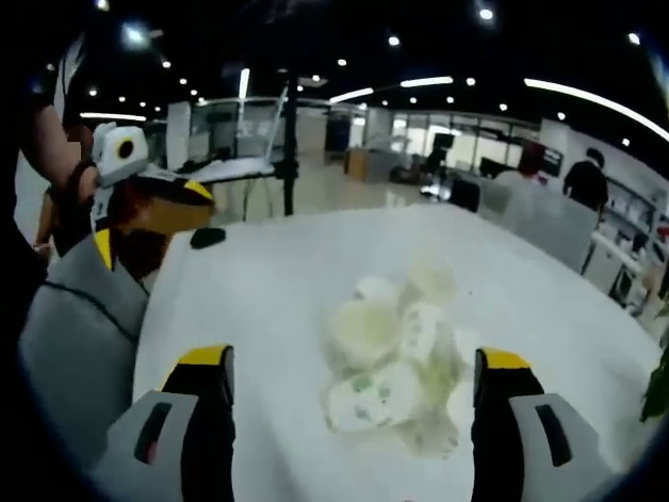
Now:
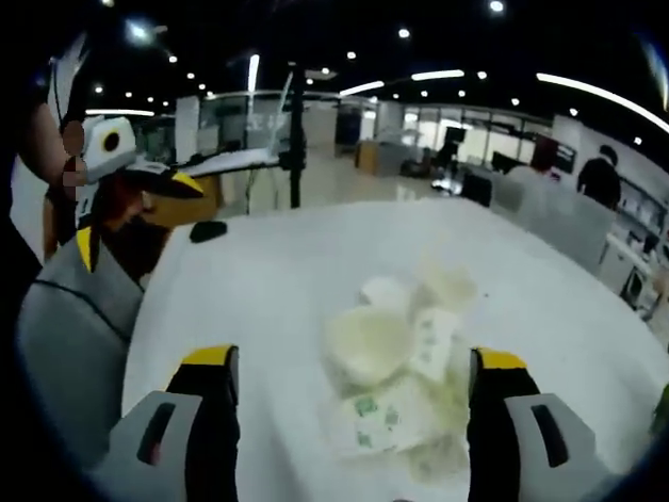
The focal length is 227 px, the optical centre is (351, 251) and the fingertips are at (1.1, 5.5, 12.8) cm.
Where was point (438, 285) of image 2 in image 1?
[424, 282]
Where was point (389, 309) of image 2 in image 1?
[381, 303]
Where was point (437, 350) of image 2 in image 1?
[423, 337]
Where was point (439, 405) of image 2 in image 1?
[428, 386]
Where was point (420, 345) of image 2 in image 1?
[408, 333]
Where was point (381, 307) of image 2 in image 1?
[374, 301]
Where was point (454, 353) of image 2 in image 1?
[438, 339]
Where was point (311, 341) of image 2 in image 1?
[311, 334]
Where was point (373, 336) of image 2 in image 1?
[367, 325]
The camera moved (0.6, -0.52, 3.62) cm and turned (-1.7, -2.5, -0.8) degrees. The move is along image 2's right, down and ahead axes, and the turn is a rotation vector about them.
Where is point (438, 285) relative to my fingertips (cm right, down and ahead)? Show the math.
In image 1: (424, 282)
Lens distortion: small
Without the rotation = (424, 282) rotated by (1.7, 2.5, 0.8) degrees = (434, 277)
Disparity in y = 277 - 285 = -8 px, too small to triangulate
Depth by eye ≈ 25.0 cm
Right of the camera ≈ 10.2 cm
Down from the camera ≈ 4.0 cm
From the fingertips = (right, down, depth) - fingertips = (10.2, 4.0, 25.0) - (1.1, 5.5, 12.8) = (9.1, -1.5, 12.2) cm
Would the fingertips close on that exact spot? no
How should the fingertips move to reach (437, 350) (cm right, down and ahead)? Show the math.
In image 1: (423, 337)
Lens distortion: too large to triangulate
Depth by eye ≈ 19.4 cm
Right of the camera ≈ 8.4 cm
Down from the camera ≈ 9.6 cm
From the fingertips = (right, down, depth) - fingertips = (8.4, 9.6, 19.4) - (1.1, 5.5, 12.8) = (7.3, 4.1, 6.6) cm
Would the fingertips close on that exact spot? no
